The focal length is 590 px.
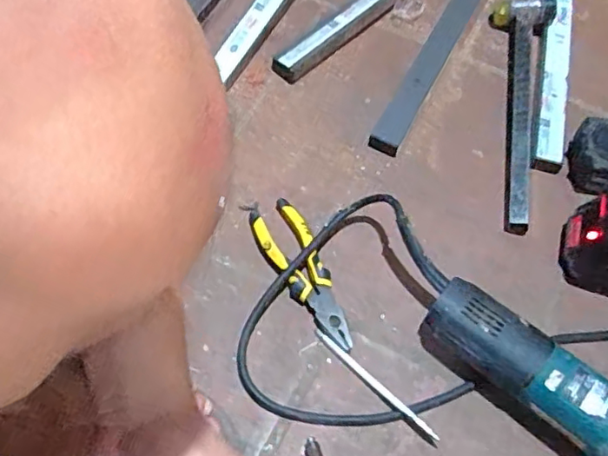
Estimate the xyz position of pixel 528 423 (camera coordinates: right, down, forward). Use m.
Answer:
(0.210, 0.183, 0.548)

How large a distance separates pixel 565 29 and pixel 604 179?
0.256 m

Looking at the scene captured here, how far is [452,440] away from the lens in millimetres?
544

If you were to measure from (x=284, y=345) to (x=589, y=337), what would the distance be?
1.025ft

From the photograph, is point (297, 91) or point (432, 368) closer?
point (432, 368)

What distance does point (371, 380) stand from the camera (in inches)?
22.09

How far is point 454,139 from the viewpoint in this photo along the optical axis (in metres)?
0.709

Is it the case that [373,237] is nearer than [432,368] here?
No

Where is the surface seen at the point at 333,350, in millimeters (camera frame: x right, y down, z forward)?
(29, 120, 575)

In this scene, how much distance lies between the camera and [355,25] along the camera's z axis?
0.765 metres

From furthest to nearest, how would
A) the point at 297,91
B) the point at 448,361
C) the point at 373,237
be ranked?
the point at 297,91 > the point at 373,237 > the point at 448,361

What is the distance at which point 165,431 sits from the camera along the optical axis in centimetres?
31.6

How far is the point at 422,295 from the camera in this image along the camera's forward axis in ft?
1.993

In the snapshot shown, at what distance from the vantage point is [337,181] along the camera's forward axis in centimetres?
67.4

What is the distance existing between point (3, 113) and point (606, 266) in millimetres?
604

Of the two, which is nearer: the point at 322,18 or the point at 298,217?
the point at 298,217

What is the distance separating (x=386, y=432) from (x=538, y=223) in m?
0.298

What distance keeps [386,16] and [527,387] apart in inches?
20.23

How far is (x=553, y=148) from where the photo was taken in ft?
2.288

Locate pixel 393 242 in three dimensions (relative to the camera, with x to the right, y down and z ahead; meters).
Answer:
(0.096, 0.016, 0.632)

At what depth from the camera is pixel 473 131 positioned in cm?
71.6

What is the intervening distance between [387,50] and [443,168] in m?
0.185

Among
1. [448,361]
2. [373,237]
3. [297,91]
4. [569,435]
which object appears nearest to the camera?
[569,435]
